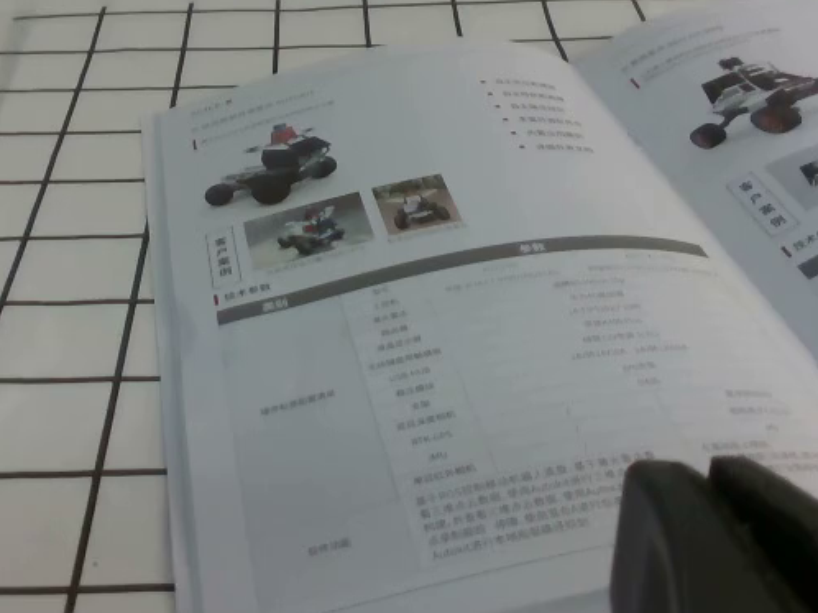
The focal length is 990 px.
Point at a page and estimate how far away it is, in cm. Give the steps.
Location: (445, 308)
Endpoints: (163, 386), (758, 298)
Apparent size = sqrt((758 - 163)^2 + (386 - 298)^2) = 601 px
Physical size: about 20.8 cm
Distance from the camera = focal length * physical size / apparent size = 990 * 20.8 / 601 = 34.3 cm
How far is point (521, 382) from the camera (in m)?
0.320
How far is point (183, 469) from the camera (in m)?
0.318
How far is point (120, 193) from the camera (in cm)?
43.3
